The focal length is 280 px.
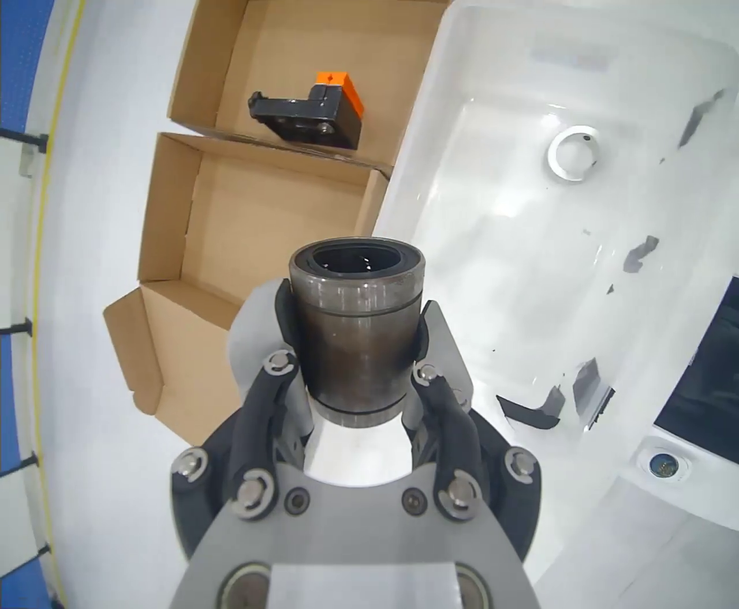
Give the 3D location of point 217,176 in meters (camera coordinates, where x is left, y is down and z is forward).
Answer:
(0.205, -0.190, 0.392)

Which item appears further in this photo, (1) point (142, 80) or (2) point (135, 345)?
(1) point (142, 80)

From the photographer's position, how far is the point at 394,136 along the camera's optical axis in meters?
0.30

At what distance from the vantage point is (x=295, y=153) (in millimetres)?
278

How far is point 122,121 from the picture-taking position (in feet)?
4.57

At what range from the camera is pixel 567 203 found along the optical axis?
0.824 feet

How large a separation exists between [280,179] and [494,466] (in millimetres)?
379

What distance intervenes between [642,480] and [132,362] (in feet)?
3.03

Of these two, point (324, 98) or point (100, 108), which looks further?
point (100, 108)

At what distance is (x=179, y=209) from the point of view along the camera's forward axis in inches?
15.32

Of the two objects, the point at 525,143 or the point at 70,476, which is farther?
the point at 70,476

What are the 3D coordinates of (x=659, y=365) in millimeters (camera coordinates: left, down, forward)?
(-279, 55, 237)

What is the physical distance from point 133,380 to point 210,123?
0.41 meters

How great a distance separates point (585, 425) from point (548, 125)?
26.3 cm

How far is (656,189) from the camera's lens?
224mm

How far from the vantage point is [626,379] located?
24.8cm

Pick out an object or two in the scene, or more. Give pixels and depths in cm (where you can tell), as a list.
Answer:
- dark metal cylinder (355, 324): 9.2 cm
- white ring (572, 153)

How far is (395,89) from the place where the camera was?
29.4cm
